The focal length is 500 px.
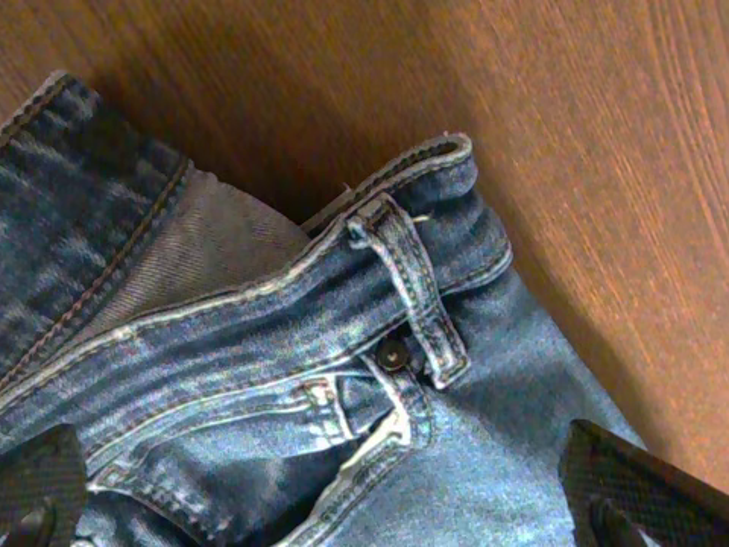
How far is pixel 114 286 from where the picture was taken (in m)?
0.134

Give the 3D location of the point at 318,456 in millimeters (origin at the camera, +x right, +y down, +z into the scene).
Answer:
(-16, 63, 168)

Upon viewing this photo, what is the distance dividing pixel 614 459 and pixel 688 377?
194 millimetres

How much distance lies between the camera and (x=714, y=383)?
0.246 meters

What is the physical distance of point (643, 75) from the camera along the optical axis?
170mm

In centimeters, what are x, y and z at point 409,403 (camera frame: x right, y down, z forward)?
(1.3, 3.9, 15.0)

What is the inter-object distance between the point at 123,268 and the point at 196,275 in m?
0.021

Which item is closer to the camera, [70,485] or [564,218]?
[70,485]

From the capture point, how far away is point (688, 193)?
0.639 feet

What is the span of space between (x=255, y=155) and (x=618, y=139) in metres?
0.125

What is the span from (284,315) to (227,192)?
0.041 m

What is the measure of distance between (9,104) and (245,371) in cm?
10.0

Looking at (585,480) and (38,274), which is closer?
(585,480)

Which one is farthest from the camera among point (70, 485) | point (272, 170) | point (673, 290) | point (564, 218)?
point (673, 290)

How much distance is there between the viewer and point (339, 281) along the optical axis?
12.8 cm

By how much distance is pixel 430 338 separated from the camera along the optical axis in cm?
14.0

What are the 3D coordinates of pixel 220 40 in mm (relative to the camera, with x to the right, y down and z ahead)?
(-40, -66, 136)

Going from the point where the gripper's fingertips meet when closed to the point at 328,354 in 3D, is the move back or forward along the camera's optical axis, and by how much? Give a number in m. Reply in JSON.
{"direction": "forward", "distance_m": 0.042}

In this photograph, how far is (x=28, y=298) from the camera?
0.437ft

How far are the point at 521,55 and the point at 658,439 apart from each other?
205mm

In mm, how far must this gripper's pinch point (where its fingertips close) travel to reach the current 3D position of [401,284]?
50

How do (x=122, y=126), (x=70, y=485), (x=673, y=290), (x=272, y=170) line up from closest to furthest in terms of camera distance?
(x=70, y=485) < (x=122, y=126) < (x=272, y=170) < (x=673, y=290)

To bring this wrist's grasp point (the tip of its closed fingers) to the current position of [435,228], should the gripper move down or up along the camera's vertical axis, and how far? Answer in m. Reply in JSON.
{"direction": "up", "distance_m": 0.046}

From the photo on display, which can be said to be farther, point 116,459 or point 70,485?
point 116,459

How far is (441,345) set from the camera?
0.466 feet

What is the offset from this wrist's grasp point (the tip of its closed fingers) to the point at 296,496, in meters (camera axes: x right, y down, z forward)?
(-0.016, 0.045, 0.077)

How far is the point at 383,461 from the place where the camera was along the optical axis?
0.552ft
